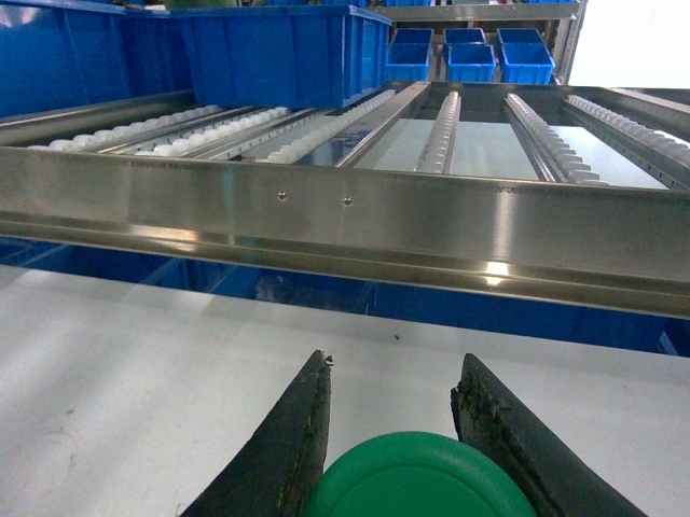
[request] Is pixel <29, 431> less than 84 cm away from where the picture was taken? Reply YES or NO.
[reply] YES
[request] Pixel <570, 434>: less than 10 cm from camera? Reply YES or NO.
[reply] NO
[request] What's the depth of pixel <362, 99> in this frame?
[reply] Somewhere near 105.1 cm.
